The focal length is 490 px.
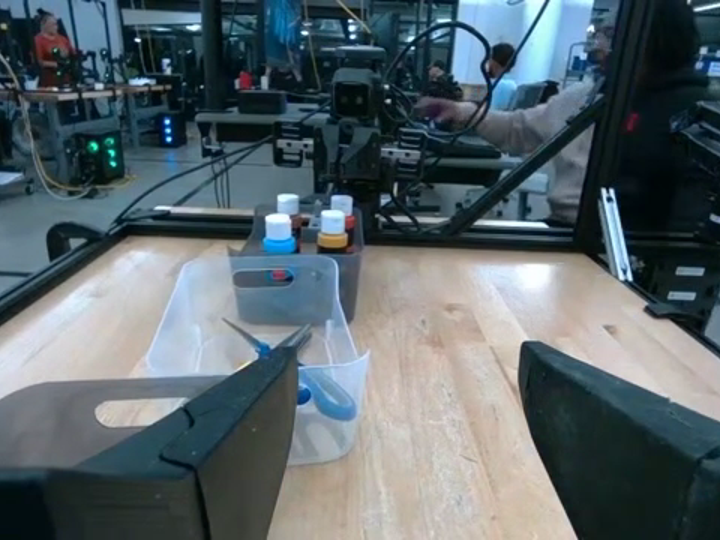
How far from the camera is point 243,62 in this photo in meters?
1.22

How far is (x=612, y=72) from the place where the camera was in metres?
0.68

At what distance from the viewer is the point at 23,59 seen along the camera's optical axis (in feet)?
12.53

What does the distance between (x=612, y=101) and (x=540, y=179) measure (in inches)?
6.71

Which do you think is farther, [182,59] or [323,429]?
[182,59]

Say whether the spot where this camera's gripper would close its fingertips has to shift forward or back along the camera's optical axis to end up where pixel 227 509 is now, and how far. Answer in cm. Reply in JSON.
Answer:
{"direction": "back", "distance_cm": 4.3}

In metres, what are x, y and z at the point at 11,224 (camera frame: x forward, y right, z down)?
(3.230, -2.333, -0.306)

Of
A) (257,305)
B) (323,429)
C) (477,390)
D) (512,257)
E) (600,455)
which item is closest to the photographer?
(600,455)

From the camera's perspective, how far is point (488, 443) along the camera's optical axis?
35.9 centimetres

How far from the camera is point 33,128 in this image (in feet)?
13.03

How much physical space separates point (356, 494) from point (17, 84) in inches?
175.27

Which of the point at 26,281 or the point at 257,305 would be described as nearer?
the point at 257,305

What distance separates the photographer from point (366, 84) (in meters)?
0.55

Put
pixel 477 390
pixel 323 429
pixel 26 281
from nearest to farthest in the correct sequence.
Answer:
1. pixel 323 429
2. pixel 477 390
3. pixel 26 281

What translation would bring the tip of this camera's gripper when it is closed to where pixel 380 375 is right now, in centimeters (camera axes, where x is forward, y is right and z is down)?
(32.7, 0.8, 7.5)

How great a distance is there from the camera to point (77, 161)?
4.04 metres

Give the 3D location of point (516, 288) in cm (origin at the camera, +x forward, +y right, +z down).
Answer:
(63.5, 20.5, 2.5)

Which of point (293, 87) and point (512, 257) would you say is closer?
point (512, 257)

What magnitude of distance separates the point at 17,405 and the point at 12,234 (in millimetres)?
3452

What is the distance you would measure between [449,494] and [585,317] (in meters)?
0.33

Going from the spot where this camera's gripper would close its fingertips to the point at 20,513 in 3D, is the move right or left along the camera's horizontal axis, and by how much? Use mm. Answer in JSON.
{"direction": "left", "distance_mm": 35}

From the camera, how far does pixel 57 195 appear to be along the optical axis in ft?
12.86

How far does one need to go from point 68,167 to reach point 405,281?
14.102 feet

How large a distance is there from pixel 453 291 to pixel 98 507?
594mm

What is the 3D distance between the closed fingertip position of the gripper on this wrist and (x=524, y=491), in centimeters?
26.2

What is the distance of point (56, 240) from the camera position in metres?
0.69

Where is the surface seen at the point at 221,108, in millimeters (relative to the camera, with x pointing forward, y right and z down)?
(1210, -345, -401)
